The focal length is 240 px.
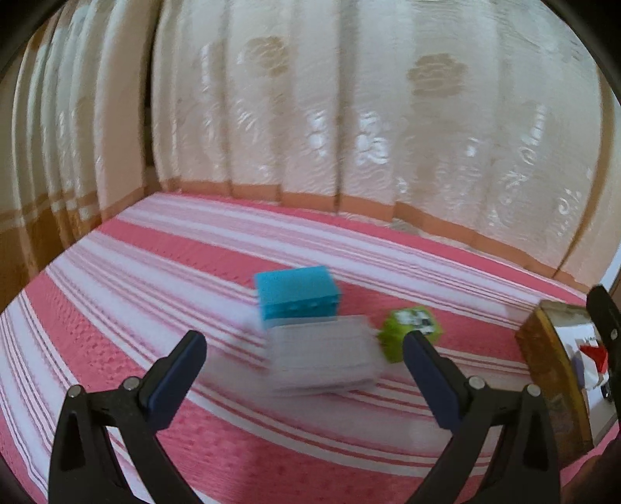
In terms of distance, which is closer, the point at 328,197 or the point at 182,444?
the point at 182,444

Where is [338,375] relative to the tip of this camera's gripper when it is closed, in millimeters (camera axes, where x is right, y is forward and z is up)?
(23, 10, -36)

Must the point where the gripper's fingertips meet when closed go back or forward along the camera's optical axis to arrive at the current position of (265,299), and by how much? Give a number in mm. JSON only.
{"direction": "forward", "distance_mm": 42}

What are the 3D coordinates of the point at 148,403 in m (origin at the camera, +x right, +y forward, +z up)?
(-0.050, 0.055, -0.045)

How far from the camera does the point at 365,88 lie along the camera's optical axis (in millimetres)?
238

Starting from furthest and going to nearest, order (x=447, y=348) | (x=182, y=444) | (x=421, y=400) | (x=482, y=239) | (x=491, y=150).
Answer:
(x=482, y=239) > (x=491, y=150) > (x=447, y=348) > (x=421, y=400) > (x=182, y=444)

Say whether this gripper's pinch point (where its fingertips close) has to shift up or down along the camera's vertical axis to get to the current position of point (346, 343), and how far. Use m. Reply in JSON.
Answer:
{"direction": "down", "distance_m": 0.020}

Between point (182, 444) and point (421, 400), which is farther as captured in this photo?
point (421, 400)

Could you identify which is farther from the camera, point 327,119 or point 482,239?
point 482,239

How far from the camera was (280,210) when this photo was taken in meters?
0.379

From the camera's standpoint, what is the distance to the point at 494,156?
0.250 m

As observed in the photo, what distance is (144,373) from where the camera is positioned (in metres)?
0.136

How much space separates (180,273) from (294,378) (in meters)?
0.171

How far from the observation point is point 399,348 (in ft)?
0.525

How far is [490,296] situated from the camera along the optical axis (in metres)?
0.247

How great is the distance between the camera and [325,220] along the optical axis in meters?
0.361

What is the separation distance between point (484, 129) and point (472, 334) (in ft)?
0.911

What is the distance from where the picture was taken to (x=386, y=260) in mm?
289

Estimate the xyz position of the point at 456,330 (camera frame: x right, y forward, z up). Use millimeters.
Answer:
(156, 200, -67)

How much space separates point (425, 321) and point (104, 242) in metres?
0.420

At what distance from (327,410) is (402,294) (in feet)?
0.500

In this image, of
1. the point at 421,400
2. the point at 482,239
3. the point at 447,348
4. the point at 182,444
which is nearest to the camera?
the point at 182,444

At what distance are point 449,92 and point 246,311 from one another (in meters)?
0.382

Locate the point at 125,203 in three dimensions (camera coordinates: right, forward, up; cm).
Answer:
(-35.4, 36.2, 12.3)

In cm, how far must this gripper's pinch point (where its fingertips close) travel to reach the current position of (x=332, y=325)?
4.5

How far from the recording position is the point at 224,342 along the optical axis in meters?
0.173

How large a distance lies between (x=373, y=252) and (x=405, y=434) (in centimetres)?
22.7
